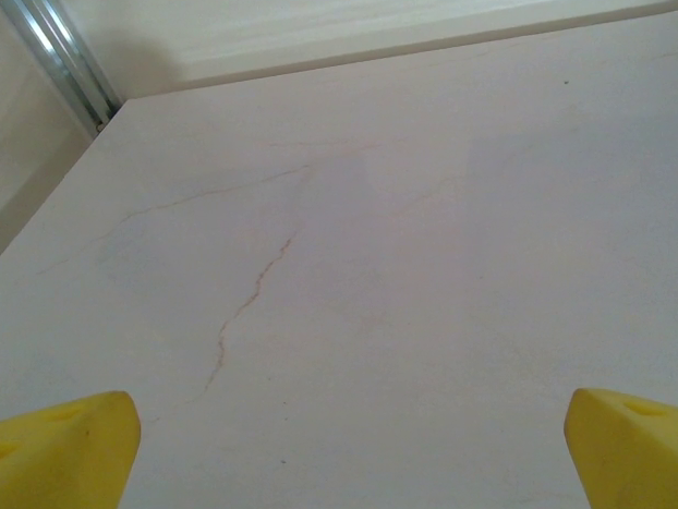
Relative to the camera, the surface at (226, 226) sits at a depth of 26.0 centimetres.
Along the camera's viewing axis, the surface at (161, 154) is 33.8 centimetres out.
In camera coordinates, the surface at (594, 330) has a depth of 17.0 centimetres.
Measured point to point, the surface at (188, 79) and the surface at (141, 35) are 5.6 centimetres apart.
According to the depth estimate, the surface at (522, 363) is 16.7 centimetres from the camera.
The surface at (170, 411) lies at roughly 18.2 centimetres from the camera.
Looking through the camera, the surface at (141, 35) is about 41.9 centimetres away.
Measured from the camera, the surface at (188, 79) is 44.6 centimetres away.
